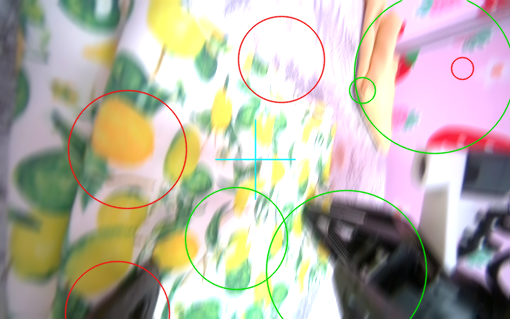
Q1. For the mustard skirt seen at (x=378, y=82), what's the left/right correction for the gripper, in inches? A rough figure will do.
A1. right: 9

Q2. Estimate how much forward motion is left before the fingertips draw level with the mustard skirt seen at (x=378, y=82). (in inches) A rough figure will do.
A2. 10

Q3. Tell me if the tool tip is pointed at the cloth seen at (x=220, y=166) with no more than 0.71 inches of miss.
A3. no

